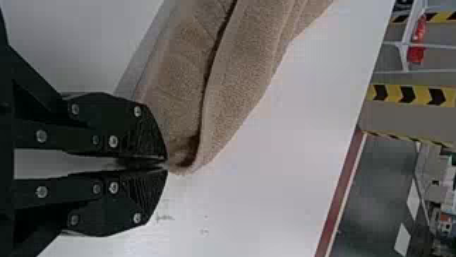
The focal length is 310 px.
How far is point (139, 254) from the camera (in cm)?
23.5
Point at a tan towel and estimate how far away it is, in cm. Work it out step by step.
Position in the image: (229, 33)
Edges: (171, 21), (264, 90)
Apparent size = √((264 − 171)² + (90 − 21)²) = 116 px
Physical size ≈ 10.0 cm
Distance = focal length × physical size ÷ apparent size = 310 × 10.0 ÷ 116 = 26.7 cm
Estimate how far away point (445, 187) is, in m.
7.51
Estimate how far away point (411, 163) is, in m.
5.83
